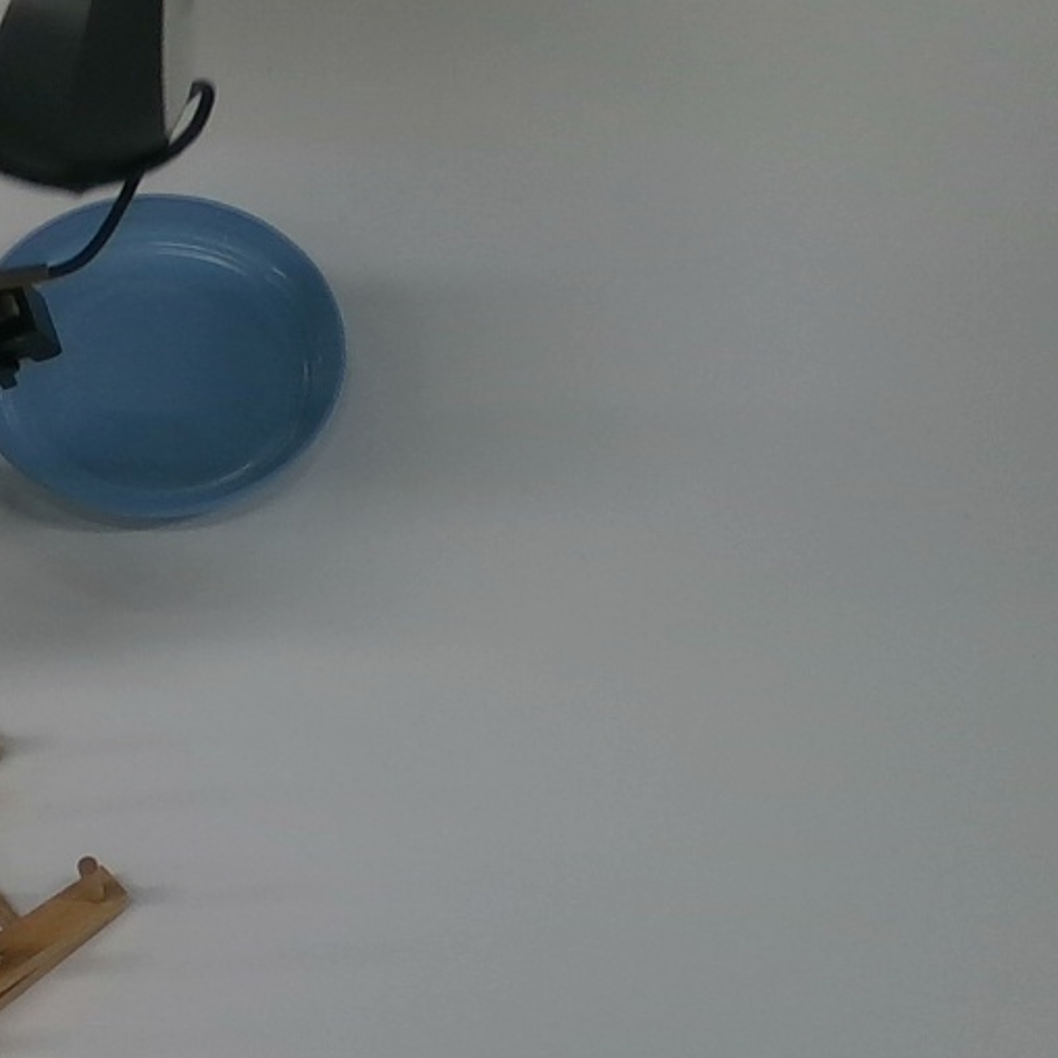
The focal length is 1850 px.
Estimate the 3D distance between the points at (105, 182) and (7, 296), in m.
0.17
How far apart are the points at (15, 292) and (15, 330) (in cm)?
1.7
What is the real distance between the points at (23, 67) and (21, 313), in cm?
21.1
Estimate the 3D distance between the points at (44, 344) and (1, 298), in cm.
3.7
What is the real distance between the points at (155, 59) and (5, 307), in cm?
21.4
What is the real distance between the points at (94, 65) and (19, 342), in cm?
23.5
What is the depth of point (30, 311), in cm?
79.7
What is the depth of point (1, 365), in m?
0.82
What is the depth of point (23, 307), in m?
0.78
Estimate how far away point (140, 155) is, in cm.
60.9
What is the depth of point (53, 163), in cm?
59.8
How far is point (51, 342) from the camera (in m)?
0.81
